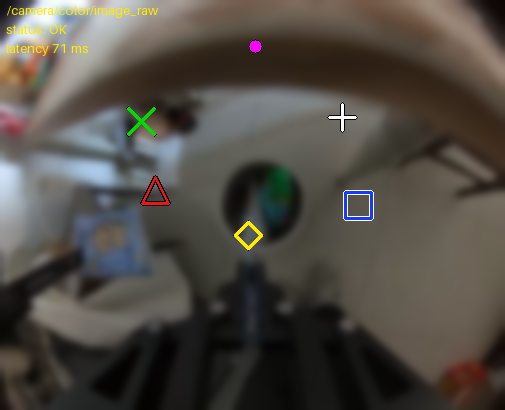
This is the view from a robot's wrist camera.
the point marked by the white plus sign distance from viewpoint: 719 millimeters.
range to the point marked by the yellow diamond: 145 millimeters.
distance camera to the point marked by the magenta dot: 73 millimeters.
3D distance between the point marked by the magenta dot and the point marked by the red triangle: 1026 millimeters.
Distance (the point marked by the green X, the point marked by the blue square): 1026 millimeters.
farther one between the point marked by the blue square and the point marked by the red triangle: The point marked by the red triangle.
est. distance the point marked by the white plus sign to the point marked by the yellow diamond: 787 millimeters.
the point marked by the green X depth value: 809 millimeters.
